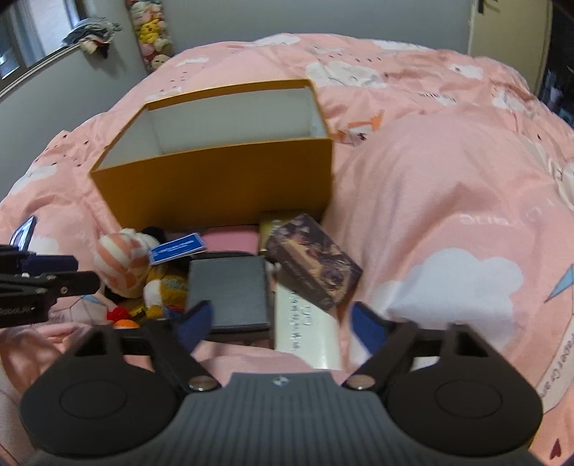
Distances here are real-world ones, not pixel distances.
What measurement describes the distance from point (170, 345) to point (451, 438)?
78 mm

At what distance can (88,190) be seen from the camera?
1.274 feet

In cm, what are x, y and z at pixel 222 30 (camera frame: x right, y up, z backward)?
(-44.4, 157.5, -152.3)

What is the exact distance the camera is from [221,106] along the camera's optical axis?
1.368ft

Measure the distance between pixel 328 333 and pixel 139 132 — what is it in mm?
412

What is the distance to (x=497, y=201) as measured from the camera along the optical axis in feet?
0.587

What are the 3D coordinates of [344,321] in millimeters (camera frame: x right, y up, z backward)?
(59, -77, -241)

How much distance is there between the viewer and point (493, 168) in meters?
0.194

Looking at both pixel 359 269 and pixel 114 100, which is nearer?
pixel 359 269

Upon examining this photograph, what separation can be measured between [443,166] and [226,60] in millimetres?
637

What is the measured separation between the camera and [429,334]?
0.253 feet

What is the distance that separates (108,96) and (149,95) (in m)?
1.184

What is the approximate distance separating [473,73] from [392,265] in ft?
3.196

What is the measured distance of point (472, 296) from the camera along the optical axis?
14.5 cm

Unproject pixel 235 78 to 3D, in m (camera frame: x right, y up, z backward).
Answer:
(-0.110, 0.379, -0.541)

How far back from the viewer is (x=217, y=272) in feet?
0.772

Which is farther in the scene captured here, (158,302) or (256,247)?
(256,247)

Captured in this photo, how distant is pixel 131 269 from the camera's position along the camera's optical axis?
23.8cm

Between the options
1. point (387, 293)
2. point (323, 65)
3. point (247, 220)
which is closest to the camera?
point (387, 293)

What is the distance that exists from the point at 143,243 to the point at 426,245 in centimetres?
27.8

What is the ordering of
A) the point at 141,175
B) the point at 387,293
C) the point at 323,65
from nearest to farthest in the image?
the point at 387,293, the point at 141,175, the point at 323,65

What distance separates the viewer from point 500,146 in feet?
0.686
